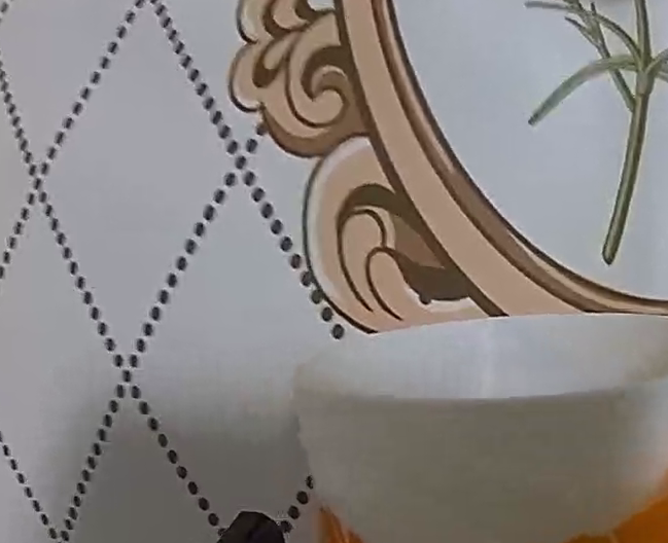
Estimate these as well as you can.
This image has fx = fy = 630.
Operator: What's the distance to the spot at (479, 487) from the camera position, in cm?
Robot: 6.6 centimetres
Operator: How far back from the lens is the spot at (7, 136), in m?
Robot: 0.175 metres
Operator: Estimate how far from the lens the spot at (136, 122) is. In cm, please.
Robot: 16.2 centimetres
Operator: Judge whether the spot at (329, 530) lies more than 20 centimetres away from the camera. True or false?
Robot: false
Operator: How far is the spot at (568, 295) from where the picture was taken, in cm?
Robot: 13.3 centimetres
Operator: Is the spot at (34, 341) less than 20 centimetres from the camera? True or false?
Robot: true
